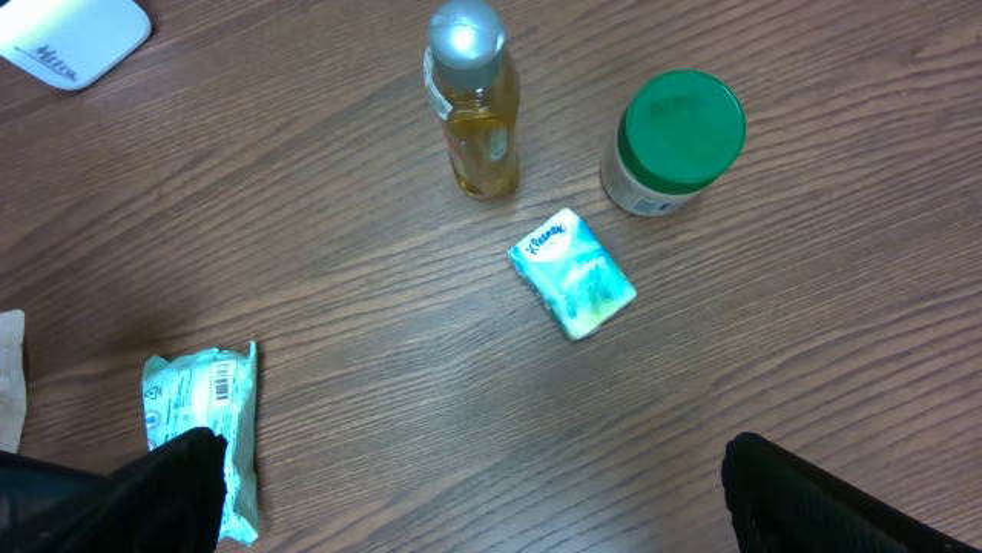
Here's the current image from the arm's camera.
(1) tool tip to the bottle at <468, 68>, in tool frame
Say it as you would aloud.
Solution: left eight millimetres, up sixty-three millimetres, forward one hundred forty-eight millimetres
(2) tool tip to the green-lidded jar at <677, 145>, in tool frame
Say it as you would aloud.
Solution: right one hundred two millimetres, up twenty-three millimetres, forward two hundred three millimetres
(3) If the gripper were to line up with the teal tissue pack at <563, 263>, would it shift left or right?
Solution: right
